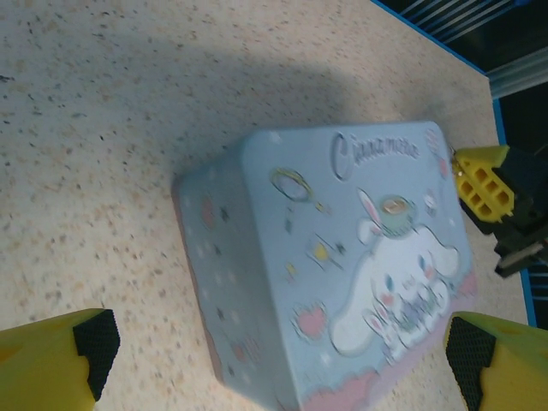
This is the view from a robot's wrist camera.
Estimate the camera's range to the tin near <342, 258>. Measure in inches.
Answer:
5.9 inches
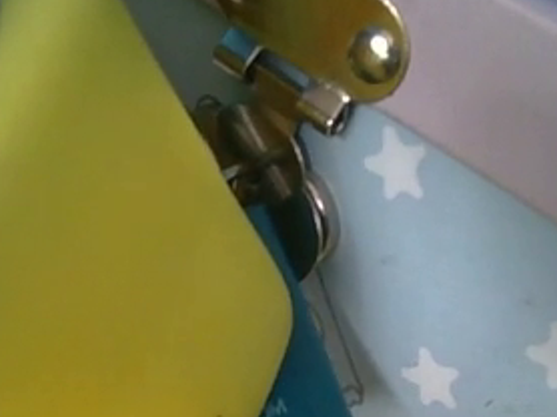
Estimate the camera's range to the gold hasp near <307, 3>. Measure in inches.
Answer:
2.8 inches
